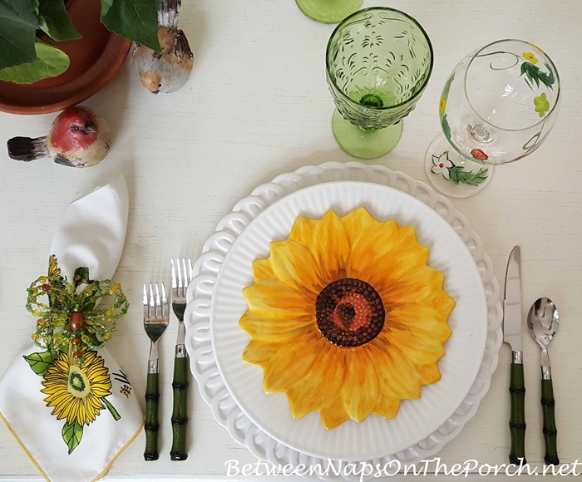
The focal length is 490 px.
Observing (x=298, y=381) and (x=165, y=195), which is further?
(x=165, y=195)

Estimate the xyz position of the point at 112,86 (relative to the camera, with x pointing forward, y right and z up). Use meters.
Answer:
(0.69, -0.25, 0.22)

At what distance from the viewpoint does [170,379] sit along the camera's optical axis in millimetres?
638

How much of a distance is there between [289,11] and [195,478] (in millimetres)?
658

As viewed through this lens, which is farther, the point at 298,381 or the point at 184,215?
the point at 184,215

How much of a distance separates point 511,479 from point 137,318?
0.53 m

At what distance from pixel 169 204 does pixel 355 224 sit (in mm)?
264

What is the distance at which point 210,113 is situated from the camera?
2.28 feet

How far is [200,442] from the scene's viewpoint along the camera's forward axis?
24.8 inches

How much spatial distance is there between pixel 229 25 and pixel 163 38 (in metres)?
0.13

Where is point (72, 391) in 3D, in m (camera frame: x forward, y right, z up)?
(0.62, -0.28, -0.19)

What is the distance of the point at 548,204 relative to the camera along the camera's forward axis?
68cm

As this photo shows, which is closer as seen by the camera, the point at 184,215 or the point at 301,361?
the point at 301,361

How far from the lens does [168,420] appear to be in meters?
0.63

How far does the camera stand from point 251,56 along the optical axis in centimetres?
71

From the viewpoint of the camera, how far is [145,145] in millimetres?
686

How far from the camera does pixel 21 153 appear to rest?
0.64 metres

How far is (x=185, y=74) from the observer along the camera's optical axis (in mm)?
658

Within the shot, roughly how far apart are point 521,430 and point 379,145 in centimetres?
41

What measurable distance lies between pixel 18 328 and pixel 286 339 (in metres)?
0.37

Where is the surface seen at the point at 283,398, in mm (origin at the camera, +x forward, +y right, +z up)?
(578, -9, -187)
